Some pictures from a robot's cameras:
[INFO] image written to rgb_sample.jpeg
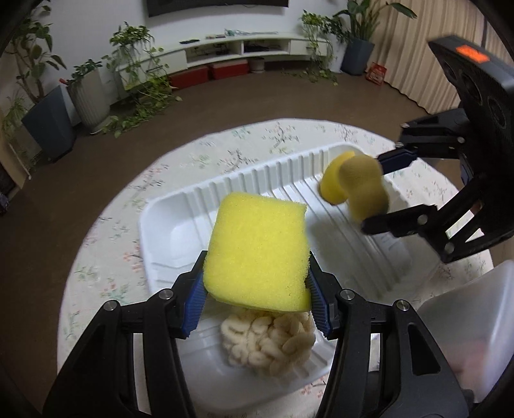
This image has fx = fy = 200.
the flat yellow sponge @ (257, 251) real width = 0.052 meters
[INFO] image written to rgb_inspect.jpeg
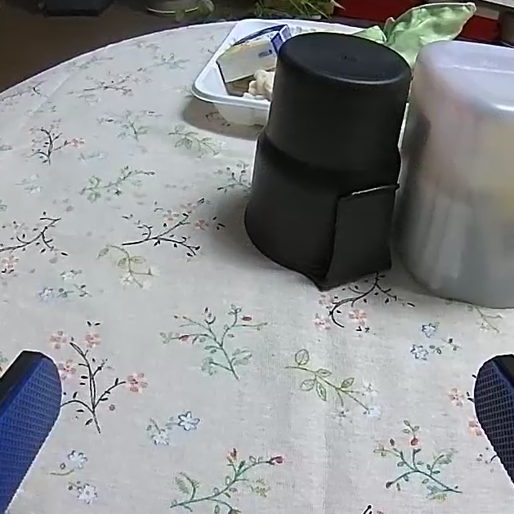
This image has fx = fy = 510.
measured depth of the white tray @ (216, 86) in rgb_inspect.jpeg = 0.392 meters
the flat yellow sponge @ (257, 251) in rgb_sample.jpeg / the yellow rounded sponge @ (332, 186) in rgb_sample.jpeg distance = 0.139 meters
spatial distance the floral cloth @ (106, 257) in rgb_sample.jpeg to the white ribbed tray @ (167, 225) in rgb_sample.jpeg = 0.086 meters
